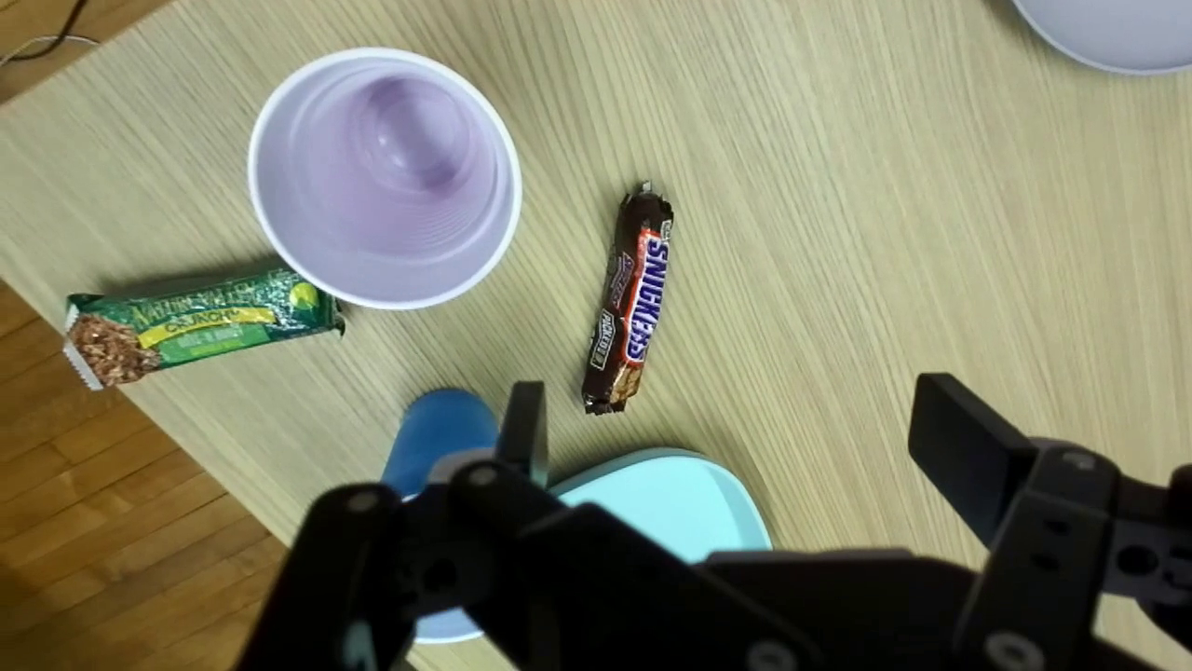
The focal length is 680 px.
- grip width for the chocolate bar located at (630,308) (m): 0.03
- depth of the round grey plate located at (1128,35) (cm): 38
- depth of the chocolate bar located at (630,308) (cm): 37
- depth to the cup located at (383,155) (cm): 34
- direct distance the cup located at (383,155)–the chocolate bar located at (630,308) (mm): 149
